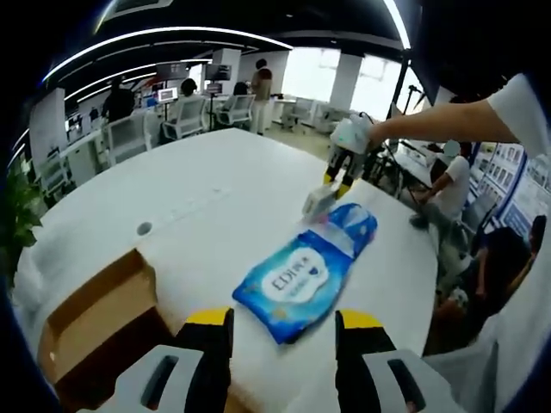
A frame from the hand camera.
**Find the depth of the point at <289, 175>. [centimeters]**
58.2

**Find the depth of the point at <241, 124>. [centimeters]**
290.7

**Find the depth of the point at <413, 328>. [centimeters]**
24.4

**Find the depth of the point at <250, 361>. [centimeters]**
19.5

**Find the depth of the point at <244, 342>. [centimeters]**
21.4

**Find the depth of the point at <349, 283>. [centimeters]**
31.3

